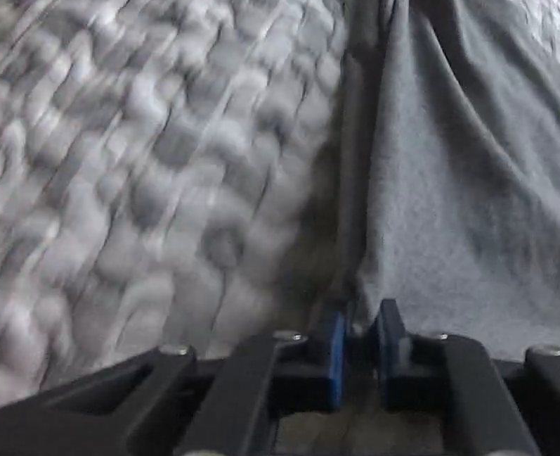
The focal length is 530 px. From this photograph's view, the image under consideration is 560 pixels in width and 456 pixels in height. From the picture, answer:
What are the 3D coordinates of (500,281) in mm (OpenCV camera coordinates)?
(88, 23, 198)

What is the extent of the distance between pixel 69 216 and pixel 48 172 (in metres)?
0.019

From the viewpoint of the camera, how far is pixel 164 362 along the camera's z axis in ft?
0.306

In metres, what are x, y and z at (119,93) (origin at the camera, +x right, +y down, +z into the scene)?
(-0.065, -0.052, 0.198)

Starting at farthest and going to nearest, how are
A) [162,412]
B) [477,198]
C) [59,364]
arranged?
1. [477,198]
2. [59,364]
3. [162,412]

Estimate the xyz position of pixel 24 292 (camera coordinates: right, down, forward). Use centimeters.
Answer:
(-8.6, 2.2, 16.1)

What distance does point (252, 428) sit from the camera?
7.2 cm

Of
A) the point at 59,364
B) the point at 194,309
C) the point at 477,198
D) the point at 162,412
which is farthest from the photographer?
the point at 477,198

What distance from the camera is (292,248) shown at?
20.9cm

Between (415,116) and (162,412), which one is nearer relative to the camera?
(162,412)

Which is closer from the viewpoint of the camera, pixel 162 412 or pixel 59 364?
pixel 162 412

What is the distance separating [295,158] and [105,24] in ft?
0.336

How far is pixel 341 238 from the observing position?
0.677 feet

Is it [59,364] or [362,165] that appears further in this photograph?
[362,165]

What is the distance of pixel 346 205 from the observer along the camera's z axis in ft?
0.699

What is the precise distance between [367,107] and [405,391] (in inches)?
6.55

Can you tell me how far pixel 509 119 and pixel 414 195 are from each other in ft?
0.282

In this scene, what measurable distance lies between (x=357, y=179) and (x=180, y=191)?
73 millimetres

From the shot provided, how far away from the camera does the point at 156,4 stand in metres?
0.219

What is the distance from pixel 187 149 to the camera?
0.659 ft

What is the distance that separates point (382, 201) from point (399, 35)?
10.5 cm

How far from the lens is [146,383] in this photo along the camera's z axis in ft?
0.280

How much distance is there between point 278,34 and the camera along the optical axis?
0.780 feet
